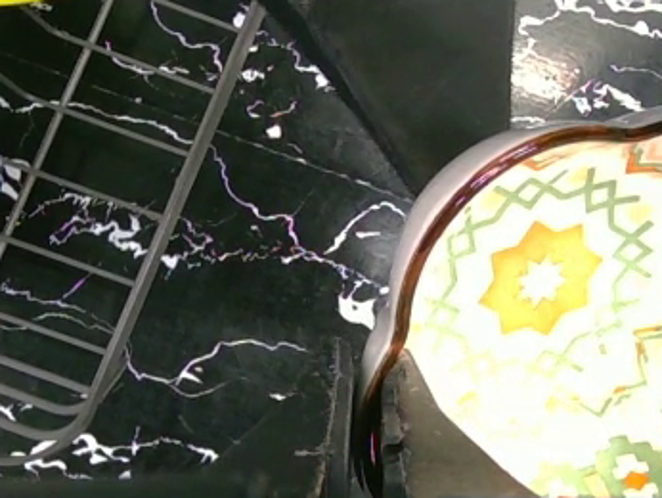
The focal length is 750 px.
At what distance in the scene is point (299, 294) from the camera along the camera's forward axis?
34.1 centimetres

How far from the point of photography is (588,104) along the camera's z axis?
0.363 m

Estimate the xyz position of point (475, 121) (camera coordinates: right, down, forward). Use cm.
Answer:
(3.2, -2.8, 16.4)

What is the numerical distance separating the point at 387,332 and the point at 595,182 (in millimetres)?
58

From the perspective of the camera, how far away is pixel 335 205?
13.71 inches

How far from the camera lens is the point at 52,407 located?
0.328 metres

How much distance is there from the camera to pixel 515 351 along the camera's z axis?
6.57 inches

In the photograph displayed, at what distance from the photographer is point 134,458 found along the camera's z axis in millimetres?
325

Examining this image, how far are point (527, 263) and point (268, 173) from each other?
20.6 centimetres

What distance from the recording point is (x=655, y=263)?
15.5cm

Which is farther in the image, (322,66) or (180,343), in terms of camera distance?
(180,343)

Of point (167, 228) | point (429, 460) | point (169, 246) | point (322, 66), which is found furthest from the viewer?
point (169, 246)

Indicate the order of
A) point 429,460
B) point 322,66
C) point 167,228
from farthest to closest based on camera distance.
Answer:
1. point 167,228
2. point 322,66
3. point 429,460

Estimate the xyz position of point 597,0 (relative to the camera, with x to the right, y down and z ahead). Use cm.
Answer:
(13.6, -12.6, 37.3)

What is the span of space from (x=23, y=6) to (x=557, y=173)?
297 mm

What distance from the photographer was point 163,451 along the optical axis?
1.070 feet

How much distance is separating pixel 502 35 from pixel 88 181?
0.764 ft

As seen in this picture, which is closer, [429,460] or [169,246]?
[429,460]

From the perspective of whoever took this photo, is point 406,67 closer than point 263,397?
Yes

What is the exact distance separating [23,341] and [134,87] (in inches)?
4.92

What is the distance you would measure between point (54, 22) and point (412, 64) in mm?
258

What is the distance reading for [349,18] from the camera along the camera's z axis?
0.485 ft

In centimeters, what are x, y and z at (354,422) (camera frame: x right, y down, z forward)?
(0.4, 2.9, 12.3)
